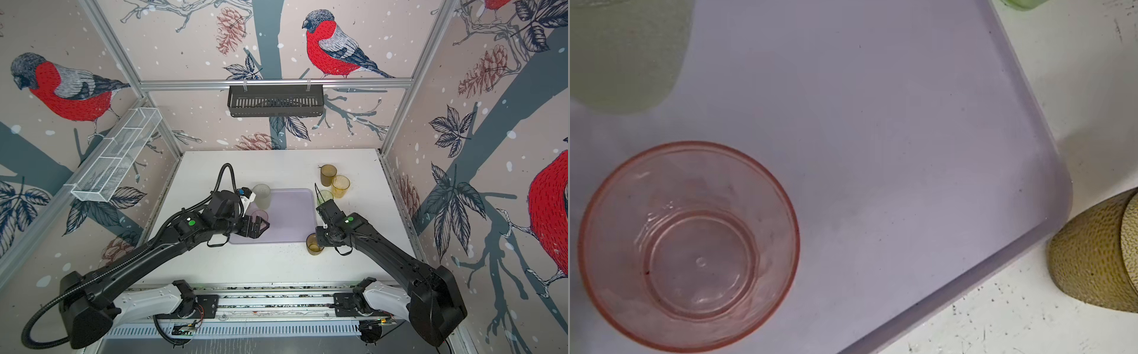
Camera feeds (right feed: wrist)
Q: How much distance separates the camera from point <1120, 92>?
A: 0.375 m.
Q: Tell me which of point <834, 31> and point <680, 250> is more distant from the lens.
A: Point <834, 31>.
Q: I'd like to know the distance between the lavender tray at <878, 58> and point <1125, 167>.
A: 0.219 m.
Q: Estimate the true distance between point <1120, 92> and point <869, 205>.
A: 0.245 m.
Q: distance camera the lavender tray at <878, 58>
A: 0.313 m.
